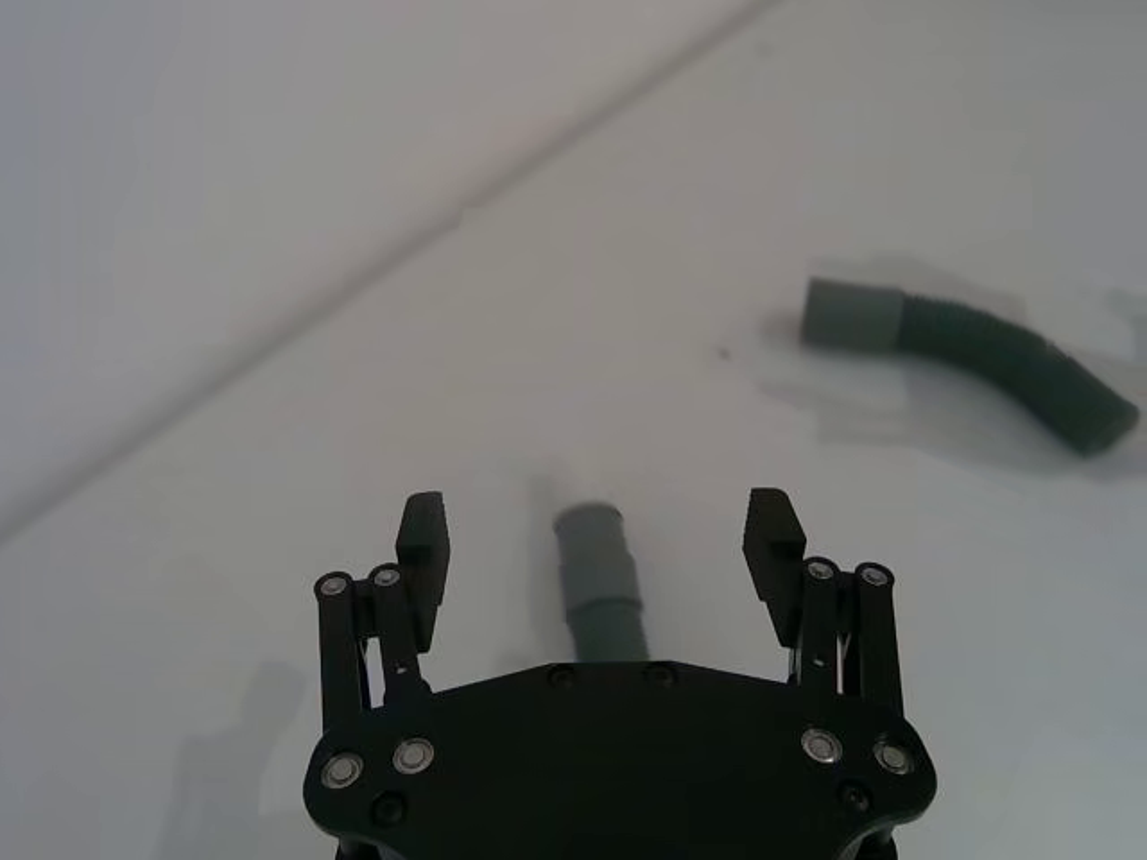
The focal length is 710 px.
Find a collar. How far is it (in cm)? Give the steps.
Position in the image: (597, 568)
Edge pixels: (562, 587), (636, 578)
Size in the image = √((636 - 562)² + (587 - 578)²) = 75 px
Real size ≈ 2.8 cm
Distance from the camera = focal length · real size / size in the image = 710 · 2.8 / 75 = 26.5 cm
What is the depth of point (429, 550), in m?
0.151
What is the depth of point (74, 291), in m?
0.291
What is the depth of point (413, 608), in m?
0.142
